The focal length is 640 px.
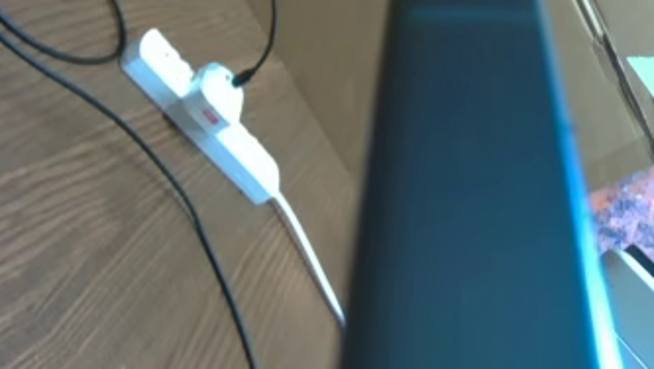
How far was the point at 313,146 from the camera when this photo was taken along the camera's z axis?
929mm

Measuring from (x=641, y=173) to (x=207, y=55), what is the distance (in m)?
0.662

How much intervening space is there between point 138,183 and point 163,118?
9.5cm

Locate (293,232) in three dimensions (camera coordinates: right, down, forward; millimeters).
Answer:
(-35, 53, 734)

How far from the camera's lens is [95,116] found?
0.525 meters

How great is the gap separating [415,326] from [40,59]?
50.7 centimetres

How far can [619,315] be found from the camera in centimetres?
12.6

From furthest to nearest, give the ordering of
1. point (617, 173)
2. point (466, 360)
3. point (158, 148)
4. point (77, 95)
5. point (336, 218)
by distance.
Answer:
point (617, 173) → point (336, 218) → point (158, 148) → point (77, 95) → point (466, 360)

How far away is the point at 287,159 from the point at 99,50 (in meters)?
0.304

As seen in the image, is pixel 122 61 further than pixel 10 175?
Yes

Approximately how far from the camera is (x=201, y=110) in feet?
1.983

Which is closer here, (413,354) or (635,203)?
(413,354)

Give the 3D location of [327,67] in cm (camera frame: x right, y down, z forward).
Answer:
(0.2, -18.0, 98.4)

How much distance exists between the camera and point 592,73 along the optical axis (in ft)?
2.960

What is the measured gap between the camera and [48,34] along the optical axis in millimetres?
520

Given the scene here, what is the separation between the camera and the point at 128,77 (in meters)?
0.591

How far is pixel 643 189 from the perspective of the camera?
0.944 metres

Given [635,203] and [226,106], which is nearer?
[226,106]

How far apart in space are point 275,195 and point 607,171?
53.8 cm

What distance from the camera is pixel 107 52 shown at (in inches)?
22.78

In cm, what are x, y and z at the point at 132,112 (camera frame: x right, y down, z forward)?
(-16.4, -6.2, 57.0)

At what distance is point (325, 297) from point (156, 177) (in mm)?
262

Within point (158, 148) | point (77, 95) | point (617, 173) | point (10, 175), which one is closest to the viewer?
point (10, 175)
